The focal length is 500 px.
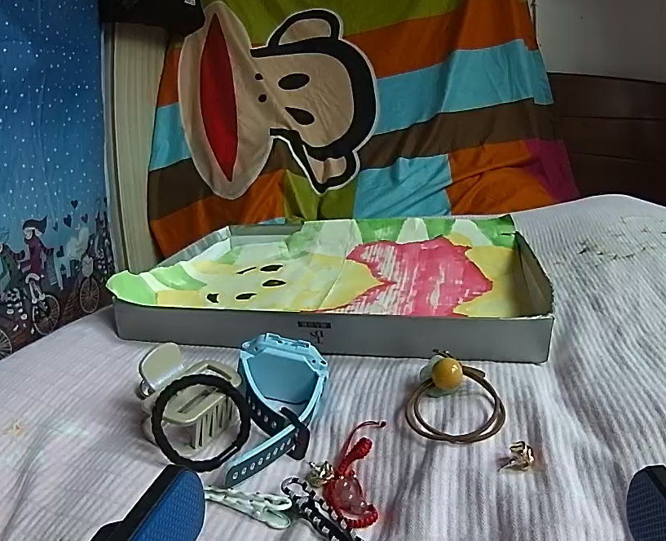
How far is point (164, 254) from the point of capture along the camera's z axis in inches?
60.39

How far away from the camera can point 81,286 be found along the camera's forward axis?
1.144m

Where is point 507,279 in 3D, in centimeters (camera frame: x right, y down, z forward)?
(16.4, 0.7, 45.4)

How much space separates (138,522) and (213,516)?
0.139m

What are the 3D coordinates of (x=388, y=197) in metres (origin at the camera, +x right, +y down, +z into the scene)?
(0.152, -0.204, 1.393)

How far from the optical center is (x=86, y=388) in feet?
0.994

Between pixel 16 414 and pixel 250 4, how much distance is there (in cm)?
167.8

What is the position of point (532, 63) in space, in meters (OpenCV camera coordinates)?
(0.639, -0.715, 1.487)

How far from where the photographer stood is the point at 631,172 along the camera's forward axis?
150.2 centimetres

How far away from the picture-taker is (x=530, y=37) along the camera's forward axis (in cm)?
149.3

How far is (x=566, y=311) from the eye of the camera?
0.373 metres

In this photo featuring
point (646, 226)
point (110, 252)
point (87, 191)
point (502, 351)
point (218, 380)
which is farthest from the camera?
point (110, 252)

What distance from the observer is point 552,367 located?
0.303 m

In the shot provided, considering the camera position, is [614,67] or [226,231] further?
[614,67]

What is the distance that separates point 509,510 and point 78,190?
122.5 cm

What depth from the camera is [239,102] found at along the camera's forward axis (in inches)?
59.48

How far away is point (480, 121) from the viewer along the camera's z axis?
4.816ft

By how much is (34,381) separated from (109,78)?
50.19 inches

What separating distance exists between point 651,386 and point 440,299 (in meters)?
0.219

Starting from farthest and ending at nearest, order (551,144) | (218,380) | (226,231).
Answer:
(551,144)
(226,231)
(218,380)

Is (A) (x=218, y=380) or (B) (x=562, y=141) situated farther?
(B) (x=562, y=141)

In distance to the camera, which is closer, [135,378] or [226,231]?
[135,378]

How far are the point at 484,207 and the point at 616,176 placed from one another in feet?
2.095
